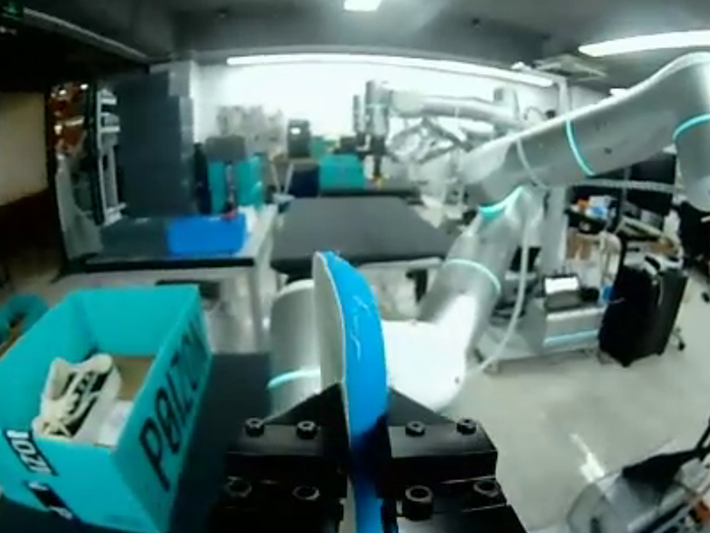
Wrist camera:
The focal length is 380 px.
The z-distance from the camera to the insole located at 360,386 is 97 millimetres.
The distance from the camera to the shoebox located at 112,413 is 487 millimetres.
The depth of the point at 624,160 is 391 millimetres.
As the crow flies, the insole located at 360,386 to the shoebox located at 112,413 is 597 millimetres.
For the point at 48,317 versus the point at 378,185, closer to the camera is the point at 48,317.
